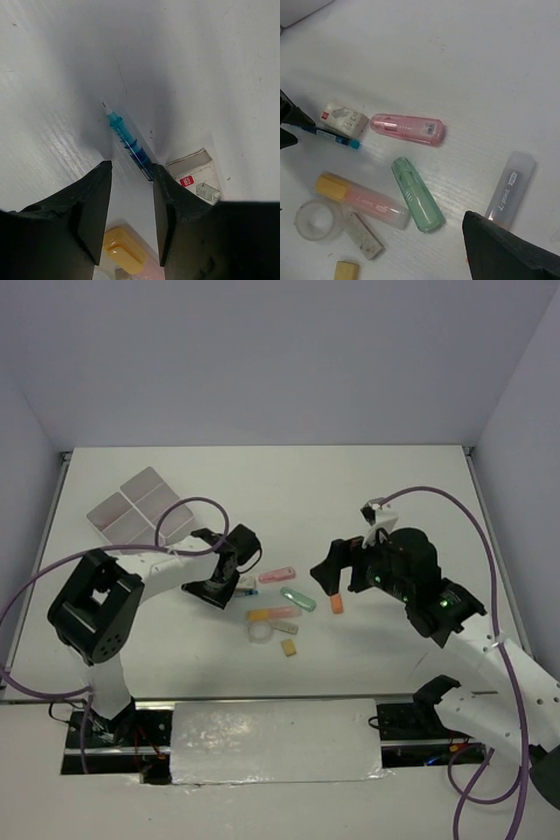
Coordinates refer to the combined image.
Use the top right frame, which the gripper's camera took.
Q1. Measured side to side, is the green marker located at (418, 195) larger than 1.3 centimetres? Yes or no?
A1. Yes

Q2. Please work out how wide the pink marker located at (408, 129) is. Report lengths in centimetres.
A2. 2.7 centimetres or so.

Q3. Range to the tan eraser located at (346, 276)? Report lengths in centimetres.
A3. Around 34.4 centimetres.

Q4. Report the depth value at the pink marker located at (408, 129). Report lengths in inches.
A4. Around 13.9 inches.

